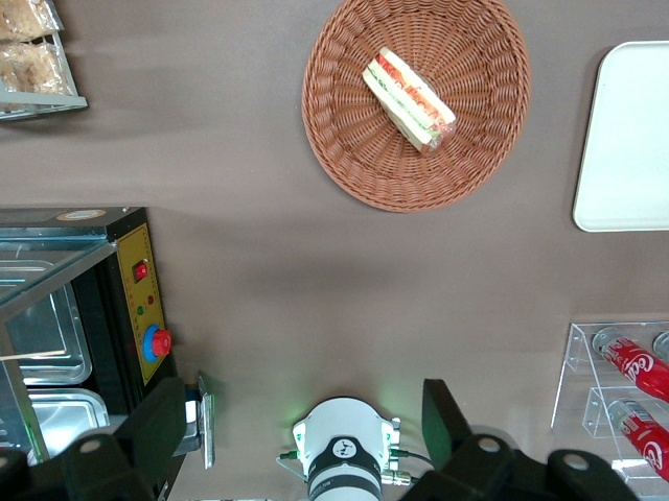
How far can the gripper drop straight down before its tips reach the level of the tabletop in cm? 47.8cm.
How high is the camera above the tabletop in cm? 61.4cm.
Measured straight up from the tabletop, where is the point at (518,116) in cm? 5.4cm.
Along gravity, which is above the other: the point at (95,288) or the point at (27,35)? The point at (95,288).
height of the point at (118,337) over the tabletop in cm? 12.8cm.
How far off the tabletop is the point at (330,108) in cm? 1.7cm.
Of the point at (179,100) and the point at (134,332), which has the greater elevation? The point at (134,332).
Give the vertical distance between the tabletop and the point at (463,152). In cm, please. 1.7cm.
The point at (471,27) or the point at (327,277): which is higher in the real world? The point at (471,27).
